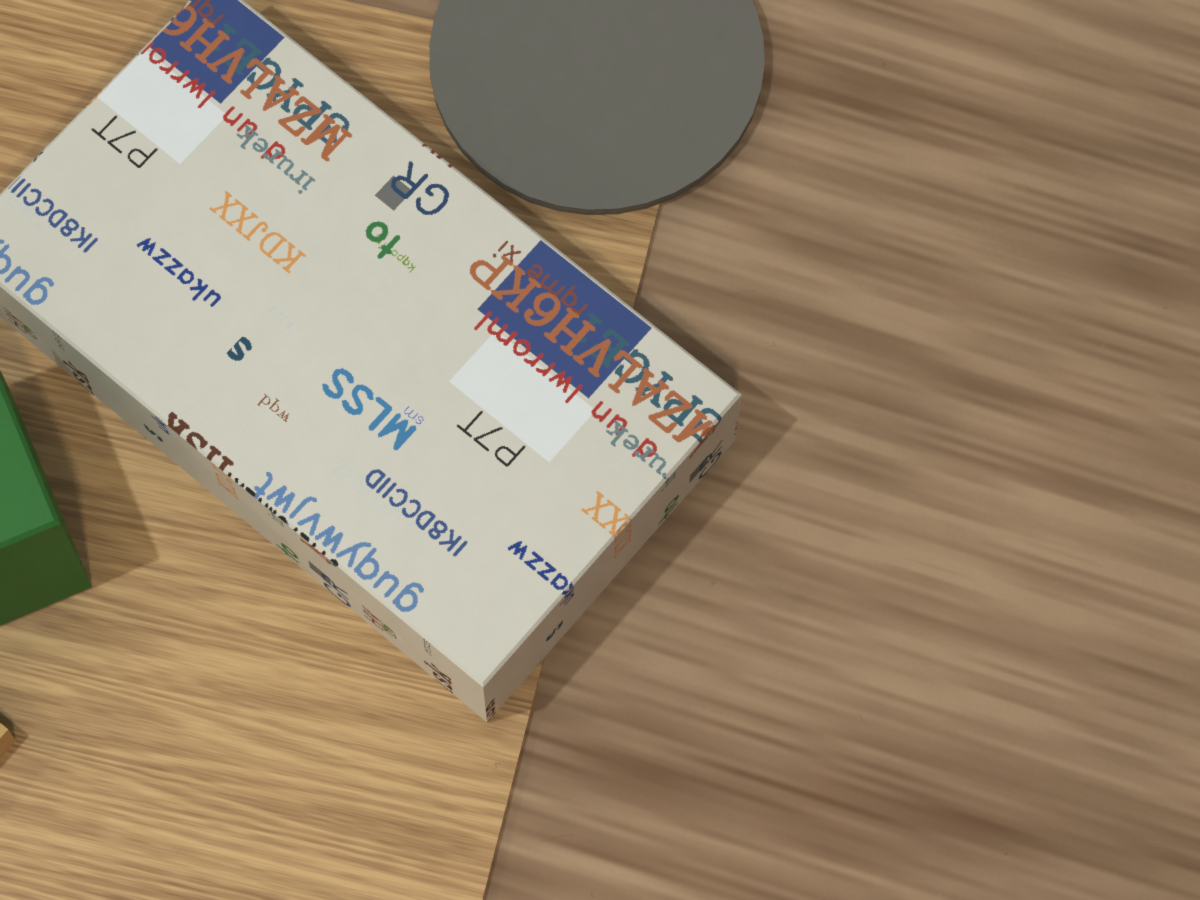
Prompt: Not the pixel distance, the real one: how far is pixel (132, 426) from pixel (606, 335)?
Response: About 12.8 cm apart.

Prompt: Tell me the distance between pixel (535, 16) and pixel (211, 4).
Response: Just about 9.1 cm.

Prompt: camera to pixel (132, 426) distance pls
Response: I'd estimate 86.9 cm.

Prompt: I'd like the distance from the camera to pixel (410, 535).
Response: Roughly 82.3 cm.

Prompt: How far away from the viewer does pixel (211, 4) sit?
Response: About 86.8 cm.

